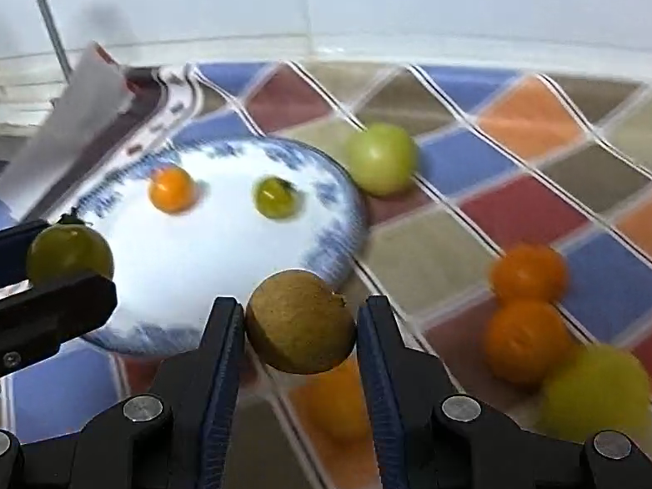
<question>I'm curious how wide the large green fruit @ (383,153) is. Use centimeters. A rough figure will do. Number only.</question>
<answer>5</answer>
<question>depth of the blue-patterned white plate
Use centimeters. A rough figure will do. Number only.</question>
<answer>33</answer>
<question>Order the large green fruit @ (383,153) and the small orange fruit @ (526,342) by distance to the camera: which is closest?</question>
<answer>small orange fruit</answer>
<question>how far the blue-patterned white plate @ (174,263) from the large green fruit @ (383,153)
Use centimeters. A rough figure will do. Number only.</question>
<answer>15</answer>
